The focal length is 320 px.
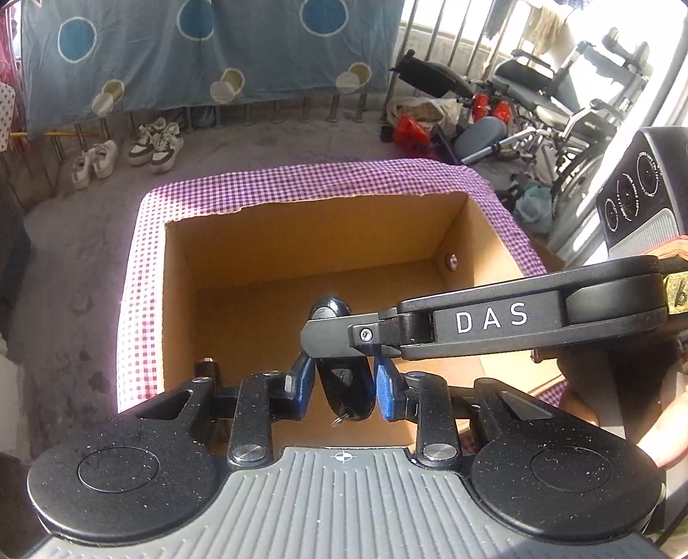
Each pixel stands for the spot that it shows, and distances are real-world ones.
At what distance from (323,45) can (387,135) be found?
0.49 meters

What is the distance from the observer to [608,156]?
0.76 meters

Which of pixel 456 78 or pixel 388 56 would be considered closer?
pixel 456 78

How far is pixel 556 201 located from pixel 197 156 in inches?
55.67

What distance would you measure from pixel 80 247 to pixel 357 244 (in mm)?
986

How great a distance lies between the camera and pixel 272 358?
0.896 feet

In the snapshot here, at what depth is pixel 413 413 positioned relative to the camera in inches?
3.61

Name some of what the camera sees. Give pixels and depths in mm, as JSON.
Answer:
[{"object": "purple checked tablecloth", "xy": [301, 181], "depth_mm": 409}, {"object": "open cardboard box", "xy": [301, 232], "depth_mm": 281}, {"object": "black oval key fob", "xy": [344, 379], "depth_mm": 129}]

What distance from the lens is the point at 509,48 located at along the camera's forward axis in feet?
3.94

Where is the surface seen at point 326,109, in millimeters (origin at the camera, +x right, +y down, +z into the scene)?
(-97, -819, 1351)

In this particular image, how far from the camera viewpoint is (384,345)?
0.10m

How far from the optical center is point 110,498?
0.123 ft

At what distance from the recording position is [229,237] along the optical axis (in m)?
0.26

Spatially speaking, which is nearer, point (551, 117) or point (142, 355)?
point (142, 355)

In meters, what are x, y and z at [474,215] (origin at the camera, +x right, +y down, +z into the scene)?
(0.127, -0.068, 0.299)

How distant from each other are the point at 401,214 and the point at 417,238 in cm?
4.3

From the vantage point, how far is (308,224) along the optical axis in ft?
0.90

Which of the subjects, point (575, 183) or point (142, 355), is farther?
point (575, 183)
